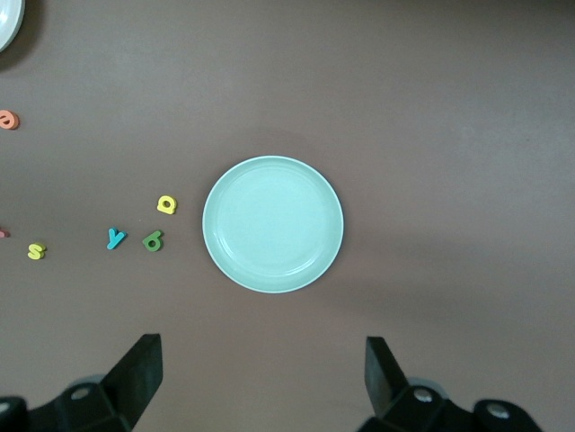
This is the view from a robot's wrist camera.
camera to the green plate at (272,224) distance pls
Use metres. Number only. 0.509
camera to the spot at (215,187) distance pls
Use metres. Number only. 0.476
camera to the spot at (341,241) distance pls
Use metres. Number only. 0.515
camera to the spot at (91,385) distance pls
Use metres. Number only. 0.117
